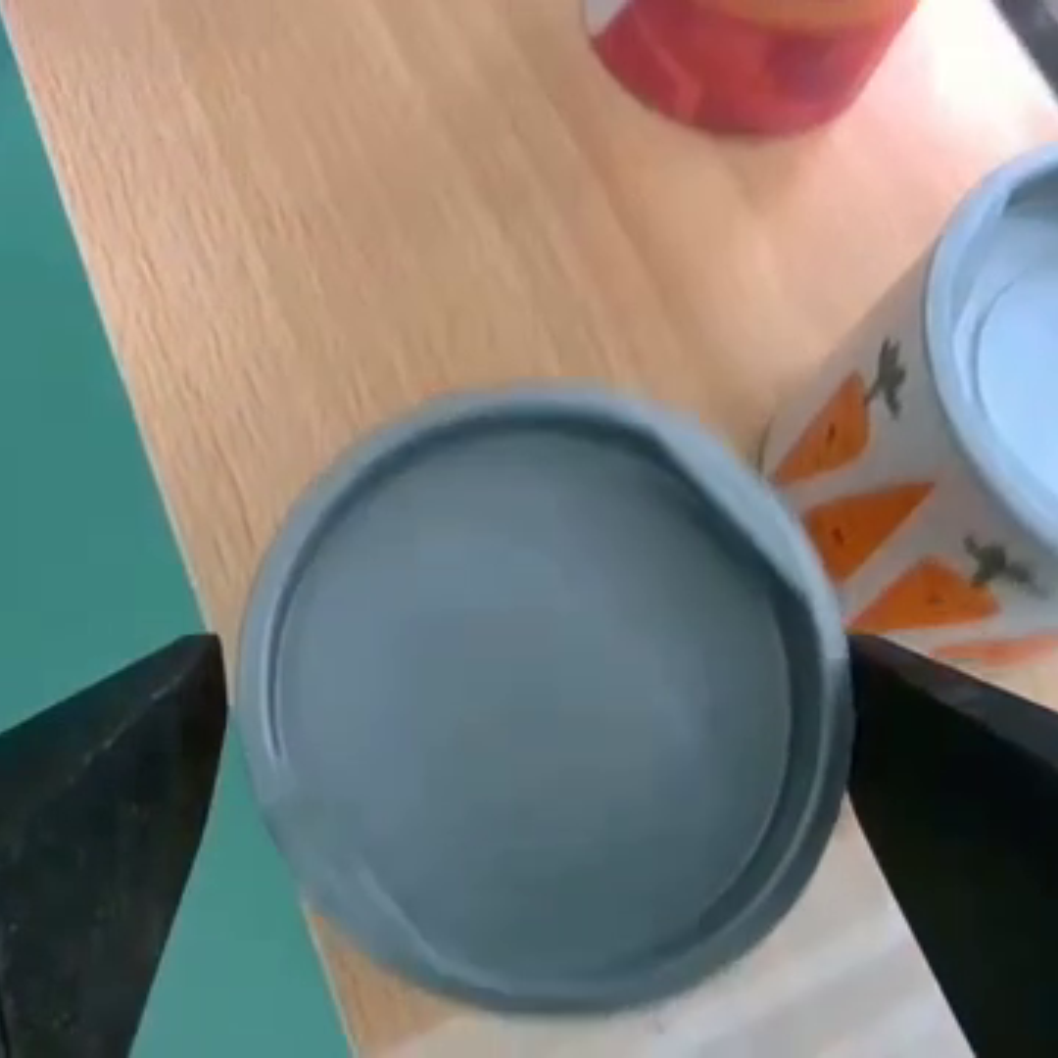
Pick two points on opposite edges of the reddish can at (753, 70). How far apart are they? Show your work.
True span ≈ 4.9 cm
Edges: (609, 70), (874, 70)
Apparent span = 874 - 609 = 265 px
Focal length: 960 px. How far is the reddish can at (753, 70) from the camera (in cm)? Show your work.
Distance = focal length × true span / apparent span = 960 × 4.9 / 265 = 17.8 cm
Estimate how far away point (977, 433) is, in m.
0.112
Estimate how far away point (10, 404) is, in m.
0.318
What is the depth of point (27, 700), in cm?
29.0
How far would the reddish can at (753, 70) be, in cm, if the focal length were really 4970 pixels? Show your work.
Distance = focal length × true span / apparent span = 4970 × 4.9 / 265 = 91.9 cm
